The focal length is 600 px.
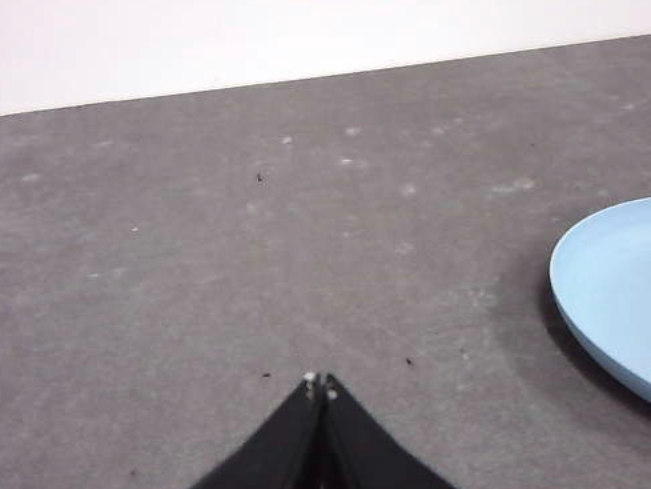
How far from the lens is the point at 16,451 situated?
10.89 inches

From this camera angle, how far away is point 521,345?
0.31 metres

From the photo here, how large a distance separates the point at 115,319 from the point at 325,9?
502 mm

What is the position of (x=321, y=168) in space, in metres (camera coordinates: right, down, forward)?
(-0.003, -0.065, 0.522)

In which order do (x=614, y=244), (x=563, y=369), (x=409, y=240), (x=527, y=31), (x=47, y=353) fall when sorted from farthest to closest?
(x=527, y=31) > (x=409, y=240) > (x=614, y=244) > (x=47, y=353) > (x=563, y=369)

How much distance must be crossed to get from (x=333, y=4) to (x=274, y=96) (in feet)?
0.43

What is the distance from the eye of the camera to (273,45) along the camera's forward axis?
737 mm

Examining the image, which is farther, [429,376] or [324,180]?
[324,180]

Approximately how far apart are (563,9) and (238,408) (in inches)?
26.95

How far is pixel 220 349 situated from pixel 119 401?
0.06 meters

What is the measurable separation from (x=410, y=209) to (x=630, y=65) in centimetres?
39.5

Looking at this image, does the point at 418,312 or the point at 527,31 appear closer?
the point at 418,312

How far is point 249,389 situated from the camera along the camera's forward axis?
29.7 cm

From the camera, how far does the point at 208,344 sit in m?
0.33

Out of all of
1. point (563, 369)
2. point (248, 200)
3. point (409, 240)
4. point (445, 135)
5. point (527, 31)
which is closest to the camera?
point (563, 369)

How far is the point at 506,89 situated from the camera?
0.65 meters

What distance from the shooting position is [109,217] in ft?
1.56

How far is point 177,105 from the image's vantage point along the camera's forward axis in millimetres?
704

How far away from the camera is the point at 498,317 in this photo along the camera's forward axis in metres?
0.33

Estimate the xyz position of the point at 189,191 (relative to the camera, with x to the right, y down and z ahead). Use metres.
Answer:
(-0.113, -0.044, 0.504)

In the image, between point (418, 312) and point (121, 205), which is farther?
point (121, 205)

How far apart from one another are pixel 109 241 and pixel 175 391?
0.18m

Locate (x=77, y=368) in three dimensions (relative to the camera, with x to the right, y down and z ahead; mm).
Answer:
(-133, 67, 323)
